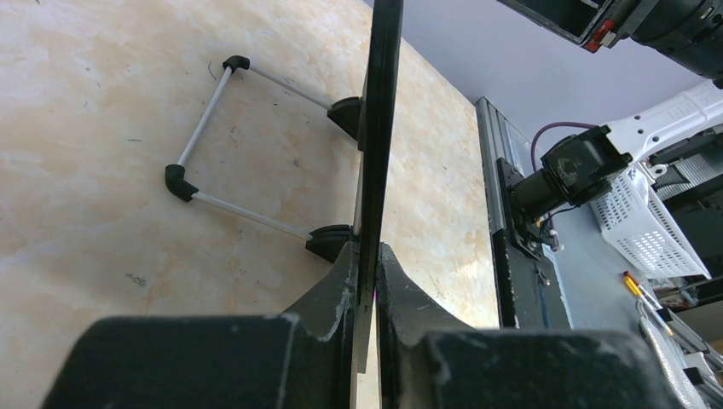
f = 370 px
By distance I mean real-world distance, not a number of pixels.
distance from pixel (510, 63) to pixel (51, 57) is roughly 724mm
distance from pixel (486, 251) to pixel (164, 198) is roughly 357mm
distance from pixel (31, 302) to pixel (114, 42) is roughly 186mm
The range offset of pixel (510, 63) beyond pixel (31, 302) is 573mm.
